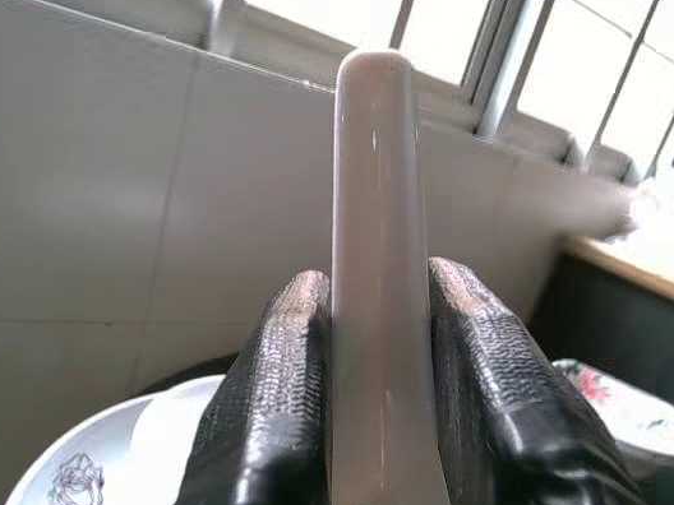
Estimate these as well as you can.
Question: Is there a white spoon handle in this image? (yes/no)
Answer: Yes.

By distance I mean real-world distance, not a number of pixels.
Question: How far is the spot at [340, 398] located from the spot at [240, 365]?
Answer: 2.2 centimetres.

